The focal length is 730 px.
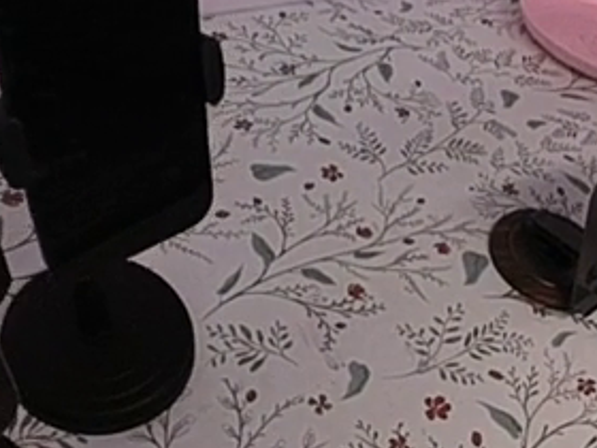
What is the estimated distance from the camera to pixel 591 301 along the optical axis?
455mm

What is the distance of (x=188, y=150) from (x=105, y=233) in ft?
0.14

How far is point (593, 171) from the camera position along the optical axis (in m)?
0.59

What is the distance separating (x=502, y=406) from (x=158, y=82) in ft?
0.94

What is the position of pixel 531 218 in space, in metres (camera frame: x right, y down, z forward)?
(0.164, -0.004, 0.495)

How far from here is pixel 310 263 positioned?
1.543 feet

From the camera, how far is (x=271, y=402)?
395 mm

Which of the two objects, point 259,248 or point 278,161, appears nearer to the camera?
point 259,248

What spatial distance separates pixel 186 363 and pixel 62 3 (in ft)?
0.78

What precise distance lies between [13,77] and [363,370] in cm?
27.8

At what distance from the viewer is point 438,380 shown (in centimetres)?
41.9

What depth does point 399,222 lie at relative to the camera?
1.667 feet

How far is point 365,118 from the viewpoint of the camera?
0.59 metres

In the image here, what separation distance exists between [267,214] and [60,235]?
0.854ft

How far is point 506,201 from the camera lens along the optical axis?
1.776 feet

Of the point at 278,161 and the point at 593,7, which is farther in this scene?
the point at 593,7

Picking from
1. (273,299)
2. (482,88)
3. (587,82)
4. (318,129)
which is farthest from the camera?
(587,82)

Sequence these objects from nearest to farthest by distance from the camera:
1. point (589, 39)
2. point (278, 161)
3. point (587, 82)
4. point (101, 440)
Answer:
point (101, 440) → point (278, 161) → point (587, 82) → point (589, 39)

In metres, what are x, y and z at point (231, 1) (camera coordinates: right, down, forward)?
(-0.068, -0.210, 0.669)

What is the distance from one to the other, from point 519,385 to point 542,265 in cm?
10.0

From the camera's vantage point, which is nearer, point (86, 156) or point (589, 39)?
point (86, 156)

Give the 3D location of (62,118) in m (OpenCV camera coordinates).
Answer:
(-0.075, -0.033, 0.222)

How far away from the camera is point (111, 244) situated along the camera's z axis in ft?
0.85
